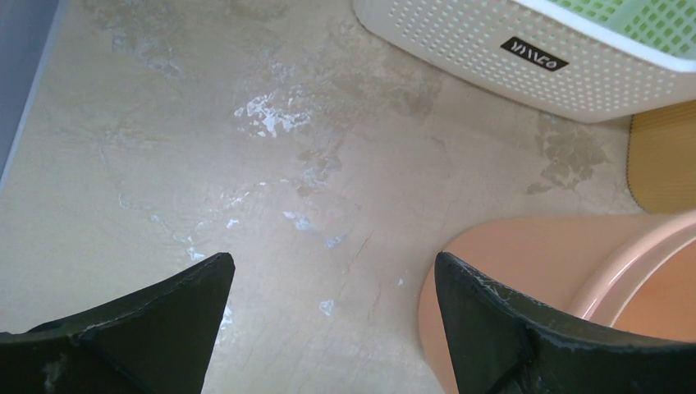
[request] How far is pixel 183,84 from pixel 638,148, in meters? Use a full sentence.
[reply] Between pixel 183,84 and pixel 638,148, the distance is 0.523 meters.
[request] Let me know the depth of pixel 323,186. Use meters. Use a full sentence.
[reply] The distance from the camera to pixel 323,186 is 0.383 meters.
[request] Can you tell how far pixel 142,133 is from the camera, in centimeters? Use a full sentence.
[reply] Measured from the camera, pixel 142,133 is 35.8 centimeters away.
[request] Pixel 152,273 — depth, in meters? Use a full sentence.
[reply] From where the picture was taken, pixel 152,273 is about 0.356 meters away.
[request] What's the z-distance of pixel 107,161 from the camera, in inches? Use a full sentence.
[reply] Relative to the camera, pixel 107,161 sits at a depth of 13.9 inches.
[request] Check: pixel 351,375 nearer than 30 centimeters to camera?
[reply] No.
